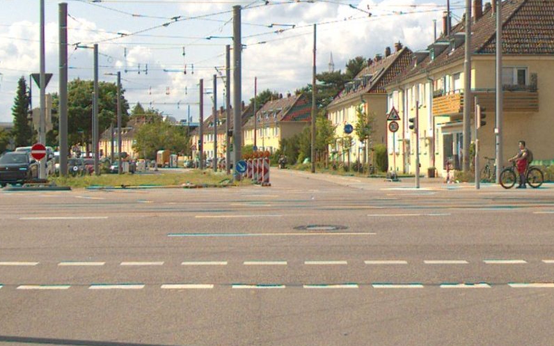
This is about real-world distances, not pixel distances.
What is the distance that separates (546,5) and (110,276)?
52302 mm

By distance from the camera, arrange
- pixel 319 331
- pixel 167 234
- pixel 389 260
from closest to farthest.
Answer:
pixel 319 331 < pixel 389 260 < pixel 167 234

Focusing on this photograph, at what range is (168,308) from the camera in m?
9.91

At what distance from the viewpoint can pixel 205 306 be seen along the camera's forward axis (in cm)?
1010

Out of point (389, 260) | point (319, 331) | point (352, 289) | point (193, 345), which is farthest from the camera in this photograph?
point (389, 260)

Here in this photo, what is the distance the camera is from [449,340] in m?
8.41

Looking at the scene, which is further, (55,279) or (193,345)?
(55,279)

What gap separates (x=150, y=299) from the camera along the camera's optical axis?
10.5 meters

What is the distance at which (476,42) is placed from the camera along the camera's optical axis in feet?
201

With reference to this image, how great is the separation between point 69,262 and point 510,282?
5.07 meters

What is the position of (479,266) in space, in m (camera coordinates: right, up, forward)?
(2.30, -1.01, 12.68)

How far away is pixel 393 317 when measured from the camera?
944 cm

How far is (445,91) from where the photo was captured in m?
66.4

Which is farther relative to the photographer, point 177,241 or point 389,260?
point 177,241

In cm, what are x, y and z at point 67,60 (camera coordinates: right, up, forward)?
(-1040, 530, 5662)

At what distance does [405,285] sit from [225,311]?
2.29 meters

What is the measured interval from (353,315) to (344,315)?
0.17m

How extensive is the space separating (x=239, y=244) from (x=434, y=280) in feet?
13.2

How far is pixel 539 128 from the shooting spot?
2317 inches

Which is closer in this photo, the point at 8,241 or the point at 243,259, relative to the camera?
the point at 243,259

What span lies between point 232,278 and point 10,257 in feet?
11.2

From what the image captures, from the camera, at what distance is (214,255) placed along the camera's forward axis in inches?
543

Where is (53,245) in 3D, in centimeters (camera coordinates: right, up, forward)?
(-291, -90, 1504)
